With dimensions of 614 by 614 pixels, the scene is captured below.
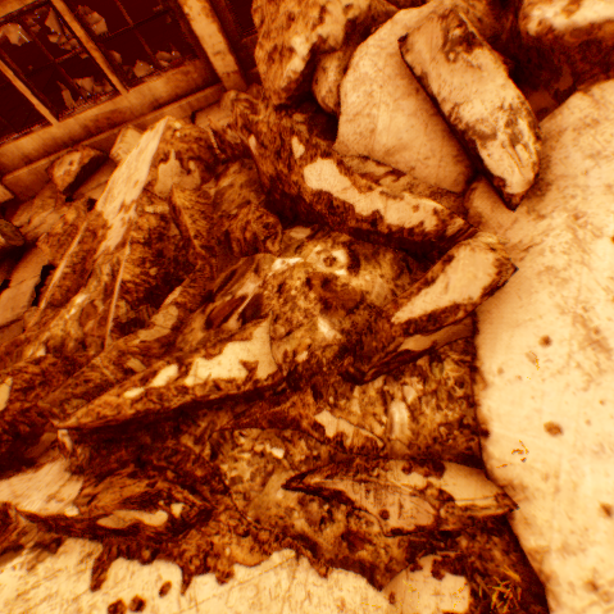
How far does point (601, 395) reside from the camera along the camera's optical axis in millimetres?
2582

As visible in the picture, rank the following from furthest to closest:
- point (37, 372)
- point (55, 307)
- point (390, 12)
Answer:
point (55, 307) → point (390, 12) → point (37, 372)

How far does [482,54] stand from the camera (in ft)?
10.3

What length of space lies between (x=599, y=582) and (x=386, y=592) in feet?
4.30

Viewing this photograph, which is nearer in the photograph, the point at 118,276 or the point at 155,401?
the point at 155,401

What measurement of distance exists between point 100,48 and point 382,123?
5215 mm

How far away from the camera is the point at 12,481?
3.38 meters

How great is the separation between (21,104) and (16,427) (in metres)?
9.68

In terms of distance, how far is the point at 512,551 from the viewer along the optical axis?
9.10 ft

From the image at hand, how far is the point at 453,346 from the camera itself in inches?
120

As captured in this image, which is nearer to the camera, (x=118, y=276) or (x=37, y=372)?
(x=37, y=372)

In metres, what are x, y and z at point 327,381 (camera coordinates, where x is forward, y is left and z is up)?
(3.09, -0.16, -0.54)

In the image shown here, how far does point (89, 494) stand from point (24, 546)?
0.60 meters

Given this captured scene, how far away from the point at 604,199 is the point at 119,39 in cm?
1218

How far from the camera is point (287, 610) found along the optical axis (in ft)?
9.34

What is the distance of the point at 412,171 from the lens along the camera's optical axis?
3787 mm

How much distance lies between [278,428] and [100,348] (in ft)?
7.70

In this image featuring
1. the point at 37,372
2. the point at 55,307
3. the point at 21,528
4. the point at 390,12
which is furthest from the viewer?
the point at 55,307

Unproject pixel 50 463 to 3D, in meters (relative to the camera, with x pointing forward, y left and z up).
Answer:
(3.31, 1.92, -1.16)

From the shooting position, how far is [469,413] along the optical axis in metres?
2.96

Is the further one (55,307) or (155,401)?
(55,307)

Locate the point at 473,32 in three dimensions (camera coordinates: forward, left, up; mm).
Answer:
(3481, -1532, 2519)

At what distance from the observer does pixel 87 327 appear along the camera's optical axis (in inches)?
178
